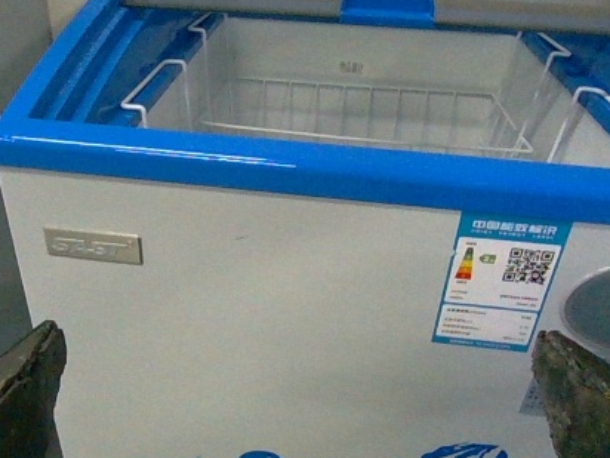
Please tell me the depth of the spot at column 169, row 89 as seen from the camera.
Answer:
57.6 centimetres.
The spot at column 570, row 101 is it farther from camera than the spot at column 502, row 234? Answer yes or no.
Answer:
Yes.
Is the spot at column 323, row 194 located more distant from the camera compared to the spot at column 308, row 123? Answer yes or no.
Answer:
No.
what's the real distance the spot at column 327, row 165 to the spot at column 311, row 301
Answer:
10.4 centimetres.
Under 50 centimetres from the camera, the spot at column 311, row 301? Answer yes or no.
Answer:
Yes.
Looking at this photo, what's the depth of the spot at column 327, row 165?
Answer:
36.3 centimetres.
